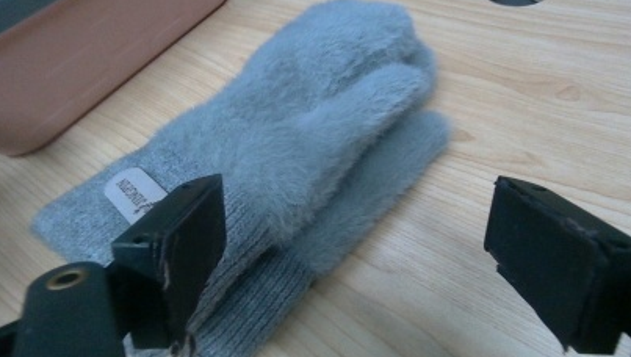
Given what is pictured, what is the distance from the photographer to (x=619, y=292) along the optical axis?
6.2 cm

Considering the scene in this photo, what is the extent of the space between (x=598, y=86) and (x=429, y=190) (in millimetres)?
128

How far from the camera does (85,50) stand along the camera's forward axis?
247mm

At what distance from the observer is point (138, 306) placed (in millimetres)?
66

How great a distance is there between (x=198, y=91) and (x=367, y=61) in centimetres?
14.6

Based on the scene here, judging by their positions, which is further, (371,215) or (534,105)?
(534,105)

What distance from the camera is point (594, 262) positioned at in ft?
0.202

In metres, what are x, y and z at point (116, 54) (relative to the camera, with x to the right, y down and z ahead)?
(-0.155, -0.097, 0.267)

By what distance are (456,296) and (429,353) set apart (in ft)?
0.088

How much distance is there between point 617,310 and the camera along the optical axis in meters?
0.063

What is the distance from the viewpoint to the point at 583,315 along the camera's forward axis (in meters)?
0.065

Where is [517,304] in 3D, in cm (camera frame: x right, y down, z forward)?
(8.6, 5.4, 14.2)

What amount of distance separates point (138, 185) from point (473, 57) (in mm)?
224

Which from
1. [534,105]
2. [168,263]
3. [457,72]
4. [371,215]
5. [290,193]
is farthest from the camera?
[457,72]

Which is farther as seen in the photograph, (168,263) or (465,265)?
(465,265)

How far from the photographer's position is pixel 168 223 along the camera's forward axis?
0.070 m

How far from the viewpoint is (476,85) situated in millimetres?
219
